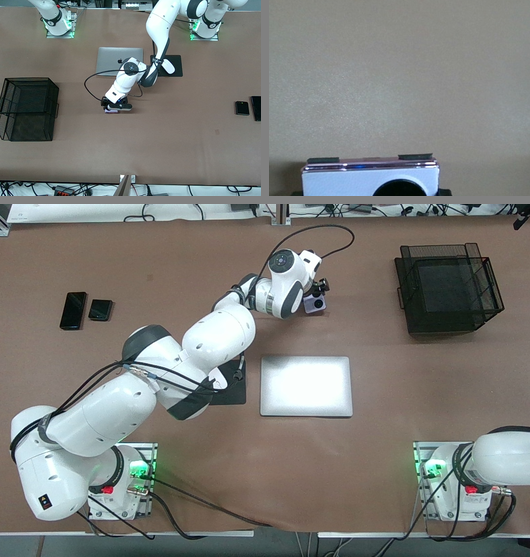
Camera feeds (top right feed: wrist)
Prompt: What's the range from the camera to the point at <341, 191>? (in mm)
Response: 139 millimeters.

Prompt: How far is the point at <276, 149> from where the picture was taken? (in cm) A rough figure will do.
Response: It's about 16 centimeters away.

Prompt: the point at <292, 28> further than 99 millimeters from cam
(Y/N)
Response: Y

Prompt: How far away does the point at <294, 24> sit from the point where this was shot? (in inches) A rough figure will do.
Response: Its depth is about 7 inches.

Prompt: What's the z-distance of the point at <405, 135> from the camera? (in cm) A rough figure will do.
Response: Close to 20 centimeters.

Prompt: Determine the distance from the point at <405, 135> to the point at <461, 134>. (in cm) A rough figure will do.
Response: Roughly 5 centimeters in a straight line.

